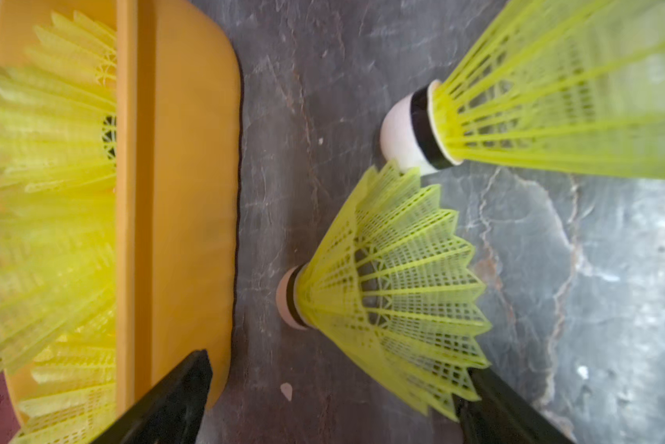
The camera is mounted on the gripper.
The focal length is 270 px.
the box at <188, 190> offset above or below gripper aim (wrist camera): Up 0.044 m.
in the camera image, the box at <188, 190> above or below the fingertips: Above.
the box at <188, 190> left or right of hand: Left.
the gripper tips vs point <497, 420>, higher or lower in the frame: Higher.
